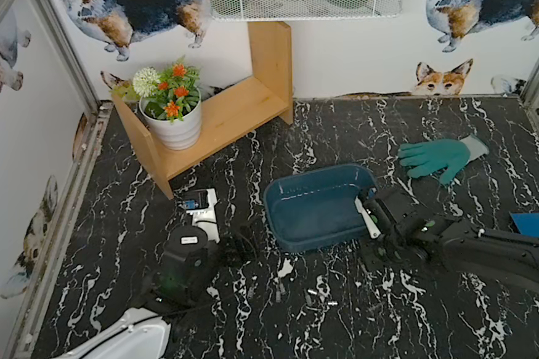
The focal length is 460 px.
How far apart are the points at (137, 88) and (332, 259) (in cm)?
54.1
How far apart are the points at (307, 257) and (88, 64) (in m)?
0.731
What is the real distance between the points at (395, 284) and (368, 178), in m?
0.226
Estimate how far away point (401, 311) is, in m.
0.880
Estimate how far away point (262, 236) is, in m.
0.988
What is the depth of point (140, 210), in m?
1.031
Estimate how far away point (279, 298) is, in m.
0.892
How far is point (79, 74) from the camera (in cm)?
115.9
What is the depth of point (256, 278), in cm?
92.5
